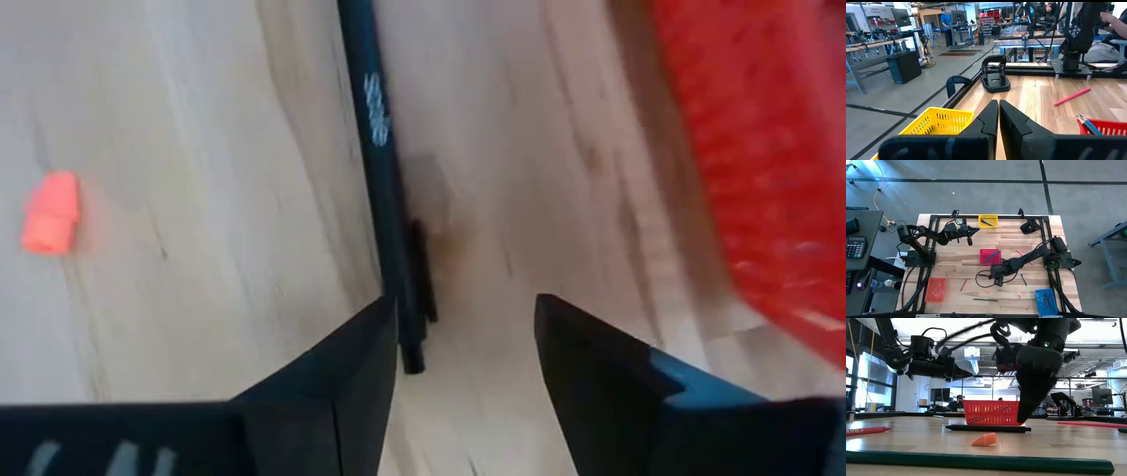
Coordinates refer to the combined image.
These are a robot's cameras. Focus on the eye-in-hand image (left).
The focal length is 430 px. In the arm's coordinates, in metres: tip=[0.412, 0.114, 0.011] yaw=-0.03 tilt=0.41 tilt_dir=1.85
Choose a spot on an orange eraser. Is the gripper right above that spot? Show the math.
Orange eraser: at (52, 213)
Where the gripper would land: (474, 305)
Error right in the image: about -0.129 m
Error up in the image: about 0.026 m
Image right, in the arm's axes = (cos(yaw), sin(yaw)) = (cos(-0.03), sin(-0.03)) = (1.000, -0.030)
Image up, in the arm's axes = (-sin(yaw), cos(yaw)) = (0.030, 1.000)
Move = error right * image right + error up * image up = -0.129 * (1.000, -0.030) + 0.026 * (0.030, 1.000) = (-0.128, 0.030) m
Goal = tip + move = (0.412, 0.114) + (-0.128, 0.030) = (0.284, 0.144) m
Length of the move = sqrt((-0.128)^2 + 0.030^2) = 0.131 m
Lined up (within 0.02 m)? 0.131 >= 0.02, so no
